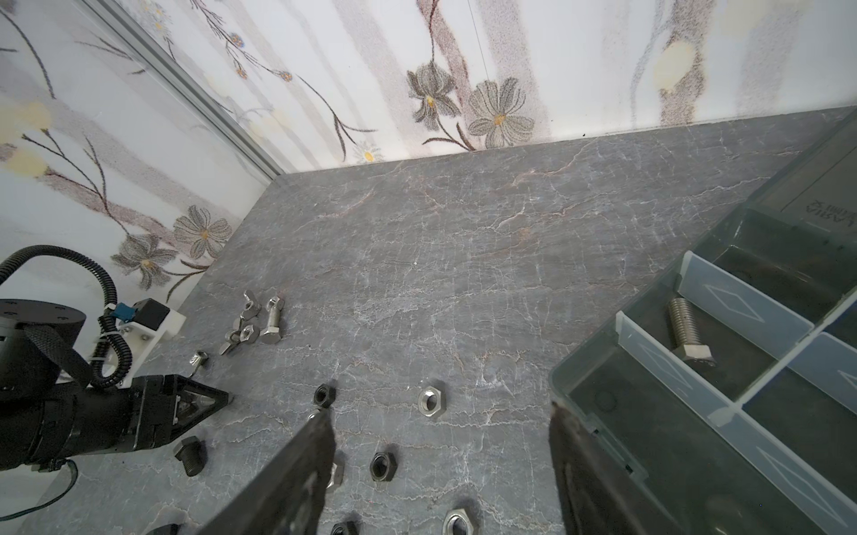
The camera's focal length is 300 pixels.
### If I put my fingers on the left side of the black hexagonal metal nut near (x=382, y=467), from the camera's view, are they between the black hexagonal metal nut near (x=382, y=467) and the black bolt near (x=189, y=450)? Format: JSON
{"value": "yes"}

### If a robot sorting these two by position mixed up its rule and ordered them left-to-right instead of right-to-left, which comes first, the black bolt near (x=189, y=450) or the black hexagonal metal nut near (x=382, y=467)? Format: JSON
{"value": "the black bolt"}

